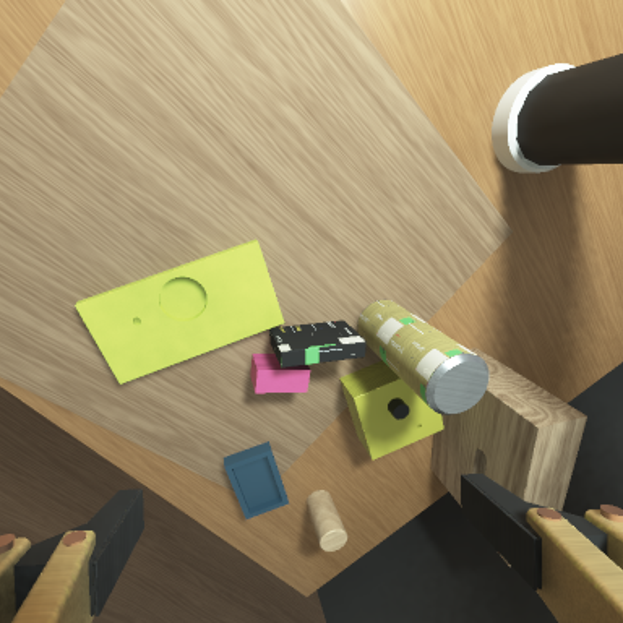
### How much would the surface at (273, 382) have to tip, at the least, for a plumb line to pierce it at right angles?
0 deg

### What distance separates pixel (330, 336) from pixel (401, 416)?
11.9 centimeters

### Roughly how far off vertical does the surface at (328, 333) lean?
0 deg

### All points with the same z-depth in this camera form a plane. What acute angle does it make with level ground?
27 deg

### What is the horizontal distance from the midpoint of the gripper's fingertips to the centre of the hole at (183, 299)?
4.6 centimeters

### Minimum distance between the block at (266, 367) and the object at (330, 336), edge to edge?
1.3 centimeters

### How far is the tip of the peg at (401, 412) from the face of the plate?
1.2 centimeters

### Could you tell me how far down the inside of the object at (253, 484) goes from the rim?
0.8 centimeters

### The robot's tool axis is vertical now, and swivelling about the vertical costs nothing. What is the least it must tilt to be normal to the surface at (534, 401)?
90 deg

